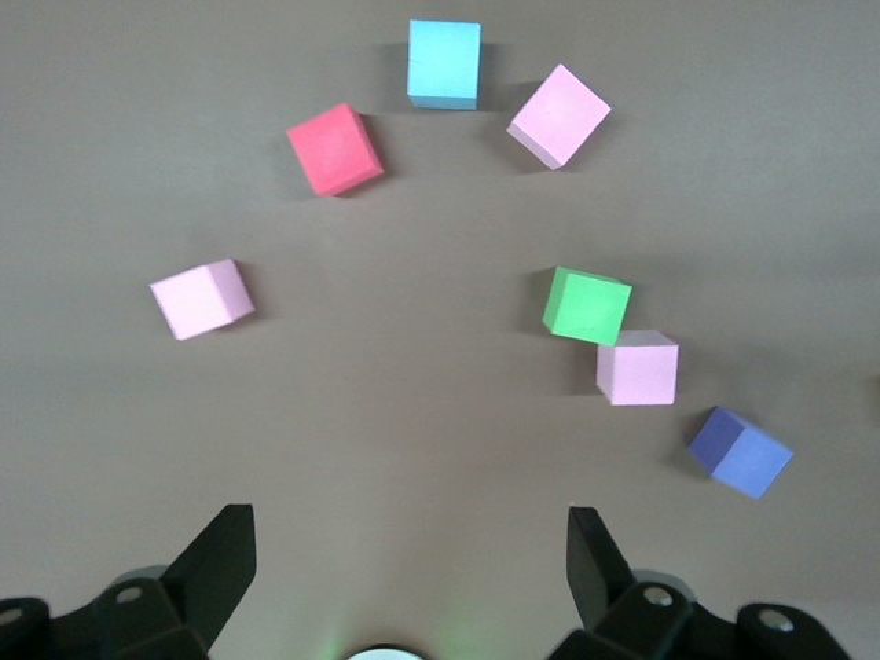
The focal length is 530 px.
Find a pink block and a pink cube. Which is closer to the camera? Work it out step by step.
Pink block: at (560, 116), depth ≈ 46.7 cm
Pink cube: at (200, 299), depth ≈ 51.7 cm
Compare the depths: 46.7 < 51.7
Closer: pink block
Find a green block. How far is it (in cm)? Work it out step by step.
Position in the image: (585, 310)
Edges: (549, 298), (622, 316)
Span in pixels = √((622 − 549)² + (316 − 298)²) = 75 px
Real span ≈ 7.2 cm
Depth = focal length × real span ÷ span in pixels = 530 × 7.2 ÷ 75 = 50.9 cm
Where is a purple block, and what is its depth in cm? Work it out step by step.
Position in the image: (737, 453)
Edges: (720, 480), (757, 427)
Span in pixels = √((757 − 720)² + (480 − 427)²) = 65 px
Real span ≈ 6.5 cm
Depth = focal length × real span ÷ span in pixels = 530 × 6.5 ÷ 65 = 53.0 cm
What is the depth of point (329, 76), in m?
0.52
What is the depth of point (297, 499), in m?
0.64
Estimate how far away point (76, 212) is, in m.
0.56
